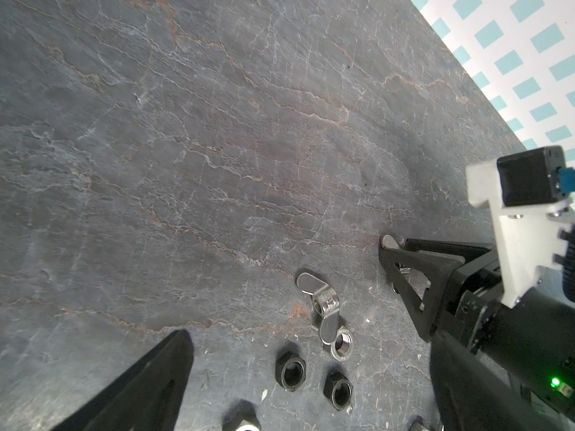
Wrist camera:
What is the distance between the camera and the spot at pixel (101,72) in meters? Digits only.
0.177

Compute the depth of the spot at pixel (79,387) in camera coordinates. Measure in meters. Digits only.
0.149

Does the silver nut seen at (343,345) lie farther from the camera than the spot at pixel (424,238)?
nope

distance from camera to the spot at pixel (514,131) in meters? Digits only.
0.428

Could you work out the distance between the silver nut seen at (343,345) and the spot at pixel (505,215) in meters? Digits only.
0.154

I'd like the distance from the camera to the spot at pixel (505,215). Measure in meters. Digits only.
0.141

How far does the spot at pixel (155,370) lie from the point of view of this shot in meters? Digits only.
0.084

